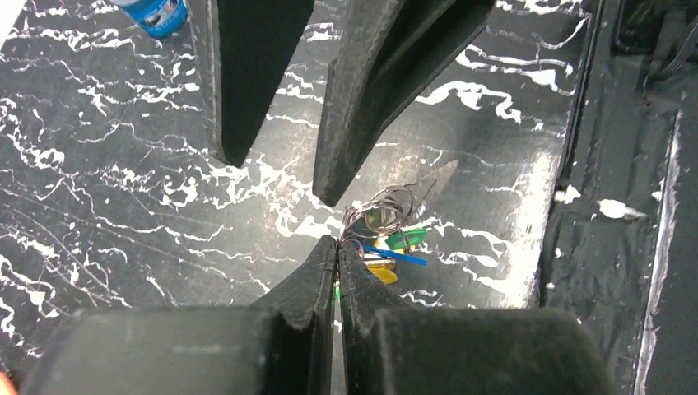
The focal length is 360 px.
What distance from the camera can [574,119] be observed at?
0.285 m

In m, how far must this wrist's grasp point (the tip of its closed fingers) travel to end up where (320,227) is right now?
0.164

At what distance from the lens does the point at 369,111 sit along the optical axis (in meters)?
0.090

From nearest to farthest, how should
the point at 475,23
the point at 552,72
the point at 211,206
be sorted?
the point at 475,23 < the point at 552,72 < the point at 211,206

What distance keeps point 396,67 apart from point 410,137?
0.724ft

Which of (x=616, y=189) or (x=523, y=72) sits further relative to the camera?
(x=523, y=72)

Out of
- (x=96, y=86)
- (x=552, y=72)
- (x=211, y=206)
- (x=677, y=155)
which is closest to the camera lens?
(x=677, y=155)

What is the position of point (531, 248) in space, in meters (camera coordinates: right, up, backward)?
(0.144, -0.036, -0.269)

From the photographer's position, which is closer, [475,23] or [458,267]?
[475,23]

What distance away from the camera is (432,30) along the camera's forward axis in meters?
0.107

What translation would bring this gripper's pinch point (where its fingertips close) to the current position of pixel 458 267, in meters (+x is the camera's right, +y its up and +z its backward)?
(0.093, -0.035, -0.129)

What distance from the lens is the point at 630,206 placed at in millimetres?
262

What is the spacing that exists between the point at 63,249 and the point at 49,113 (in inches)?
7.11

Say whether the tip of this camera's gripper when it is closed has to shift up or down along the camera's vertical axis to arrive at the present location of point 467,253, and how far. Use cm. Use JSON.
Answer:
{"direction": "down", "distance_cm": 2.4}

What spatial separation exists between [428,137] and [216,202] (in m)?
0.207

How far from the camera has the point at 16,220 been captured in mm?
401

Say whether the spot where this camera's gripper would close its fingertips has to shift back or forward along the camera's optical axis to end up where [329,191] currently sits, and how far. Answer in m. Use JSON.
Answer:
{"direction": "back", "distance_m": 0.057}

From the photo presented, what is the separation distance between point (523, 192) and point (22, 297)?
0.503 m

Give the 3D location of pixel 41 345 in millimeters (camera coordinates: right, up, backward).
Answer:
(-302, -145, -353)

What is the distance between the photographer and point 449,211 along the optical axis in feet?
0.953

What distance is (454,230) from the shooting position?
0.286 m

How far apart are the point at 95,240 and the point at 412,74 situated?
390mm

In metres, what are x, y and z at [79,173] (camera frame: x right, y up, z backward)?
(-0.296, 0.031, -0.396)

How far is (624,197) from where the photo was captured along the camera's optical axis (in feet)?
0.868

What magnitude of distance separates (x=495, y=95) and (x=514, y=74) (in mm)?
25

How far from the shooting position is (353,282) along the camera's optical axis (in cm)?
9.3

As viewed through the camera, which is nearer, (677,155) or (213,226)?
(677,155)
